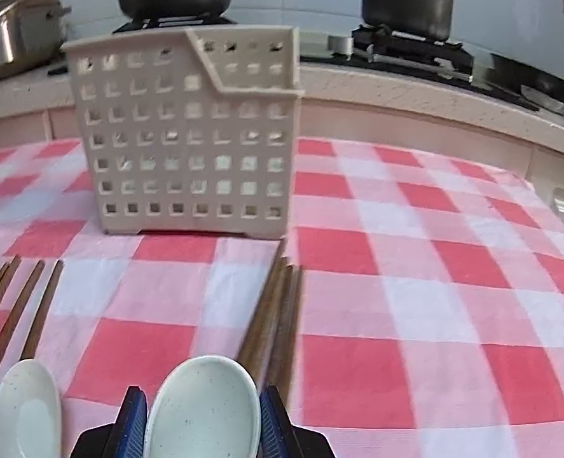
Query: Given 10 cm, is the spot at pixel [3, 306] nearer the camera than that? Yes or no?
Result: no
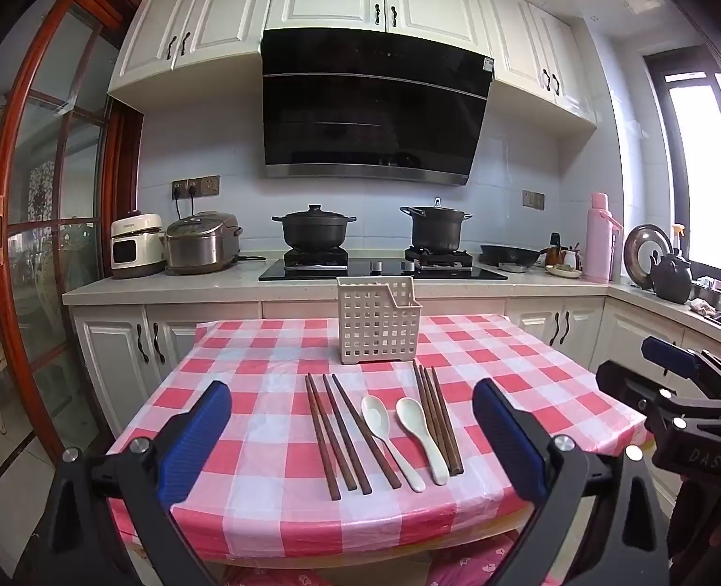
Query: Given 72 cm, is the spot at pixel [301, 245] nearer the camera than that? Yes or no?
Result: no
